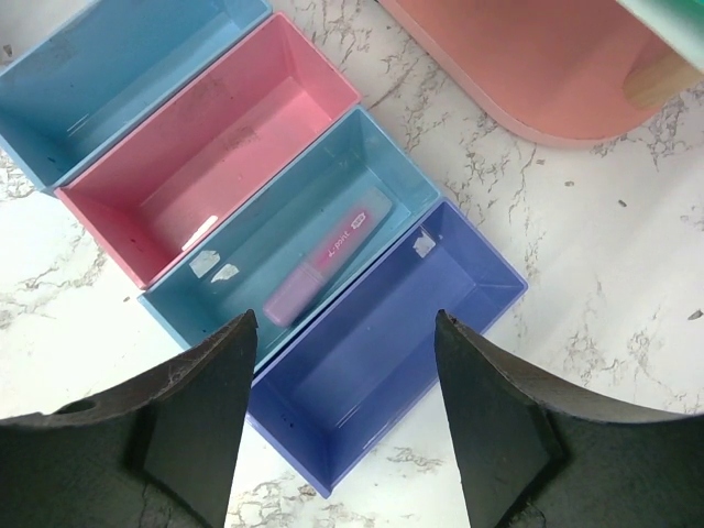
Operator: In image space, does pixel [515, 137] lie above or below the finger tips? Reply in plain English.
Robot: In the picture, pixel [515, 137] is above the finger tips.
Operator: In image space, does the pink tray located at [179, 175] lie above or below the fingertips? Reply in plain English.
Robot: The pink tray located at [179, 175] appears above the fingertips in the image.
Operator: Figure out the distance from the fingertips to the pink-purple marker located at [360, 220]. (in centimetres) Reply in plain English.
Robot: I estimate 15.9 cm.
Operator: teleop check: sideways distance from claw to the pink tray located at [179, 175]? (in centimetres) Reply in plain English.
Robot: Just about 11.9 cm to the left.
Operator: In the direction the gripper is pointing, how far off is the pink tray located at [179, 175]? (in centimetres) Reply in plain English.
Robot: Around 16.9 cm to go.
